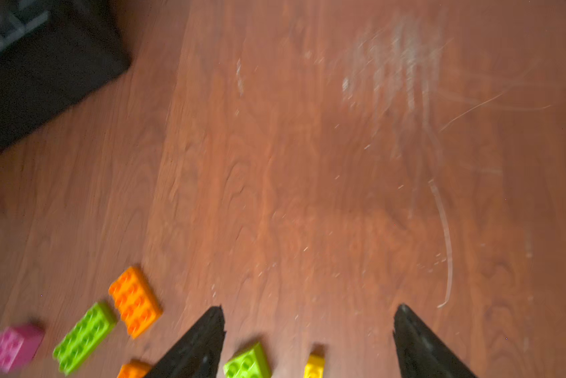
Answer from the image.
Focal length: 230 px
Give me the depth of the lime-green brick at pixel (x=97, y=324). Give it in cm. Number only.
25.1
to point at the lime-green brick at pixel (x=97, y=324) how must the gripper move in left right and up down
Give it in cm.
left by 24.0, down by 14.8
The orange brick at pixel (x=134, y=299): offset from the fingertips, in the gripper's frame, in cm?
left by 19.5, down by 12.2, forward by 10.8
